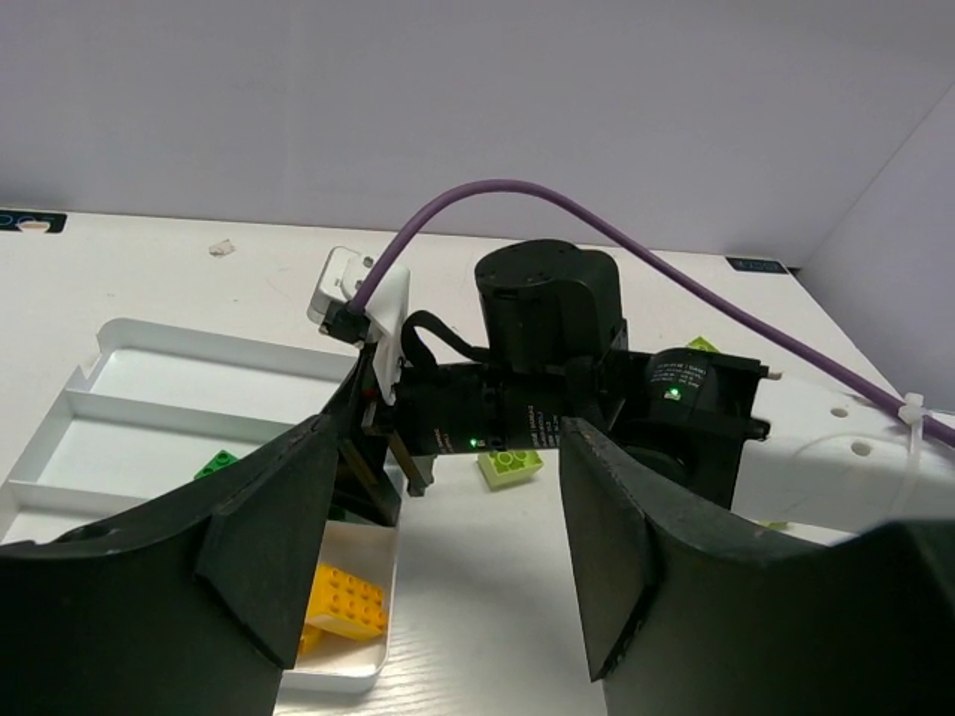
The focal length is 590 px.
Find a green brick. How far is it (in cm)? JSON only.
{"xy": [502, 469], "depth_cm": 50.7}
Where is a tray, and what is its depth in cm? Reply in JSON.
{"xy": [170, 396], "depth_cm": 49.3}
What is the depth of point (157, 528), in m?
0.08
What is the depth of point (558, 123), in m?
0.67
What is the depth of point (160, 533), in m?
0.07
